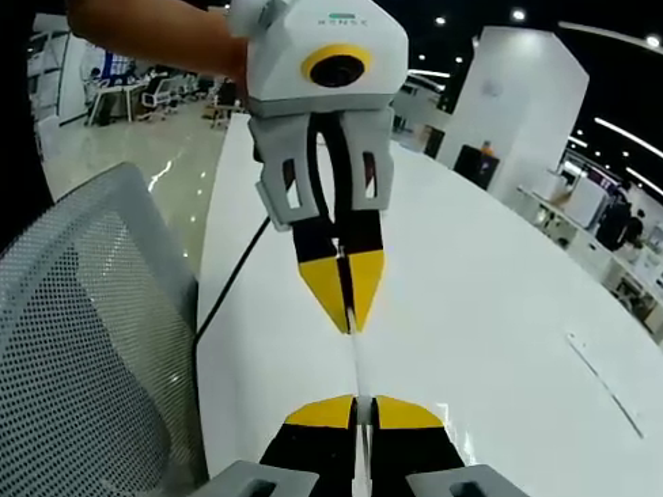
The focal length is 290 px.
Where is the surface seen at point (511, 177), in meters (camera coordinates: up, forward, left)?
(0.678, 2.214, -1.645)

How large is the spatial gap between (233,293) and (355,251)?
0.683 feet

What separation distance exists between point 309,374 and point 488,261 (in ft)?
1.638

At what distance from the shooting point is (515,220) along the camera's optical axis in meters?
0.985

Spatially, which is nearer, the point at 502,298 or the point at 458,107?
the point at 502,298

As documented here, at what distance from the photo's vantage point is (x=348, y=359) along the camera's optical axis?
28.0 centimetres

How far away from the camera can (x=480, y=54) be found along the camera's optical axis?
7.517ft

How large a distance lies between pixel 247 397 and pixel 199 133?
433.2 cm

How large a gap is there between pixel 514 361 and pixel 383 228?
1.149 feet

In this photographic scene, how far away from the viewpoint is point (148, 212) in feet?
0.858

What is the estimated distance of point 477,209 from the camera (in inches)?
36.11

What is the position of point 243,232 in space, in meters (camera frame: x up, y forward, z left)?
(0.024, 0.430, 0.136)

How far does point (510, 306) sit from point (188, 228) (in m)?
1.941

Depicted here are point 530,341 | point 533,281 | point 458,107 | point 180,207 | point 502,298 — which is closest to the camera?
point 530,341

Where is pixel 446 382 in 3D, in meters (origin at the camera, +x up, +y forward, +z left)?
(-0.150, 0.275, -0.124)

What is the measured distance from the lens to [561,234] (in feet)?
9.860

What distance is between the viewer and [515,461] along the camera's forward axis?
18.7cm

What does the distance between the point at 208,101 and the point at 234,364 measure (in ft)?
18.655

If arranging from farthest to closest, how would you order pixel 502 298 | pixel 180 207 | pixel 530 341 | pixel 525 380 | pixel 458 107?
1. pixel 458 107
2. pixel 180 207
3. pixel 502 298
4. pixel 530 341
5. pixel 525 380

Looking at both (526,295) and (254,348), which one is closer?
(254,348)

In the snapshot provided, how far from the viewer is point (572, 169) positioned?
12.132ft

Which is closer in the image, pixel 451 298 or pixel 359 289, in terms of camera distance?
pixel 359 289

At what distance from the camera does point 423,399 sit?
0.251 m
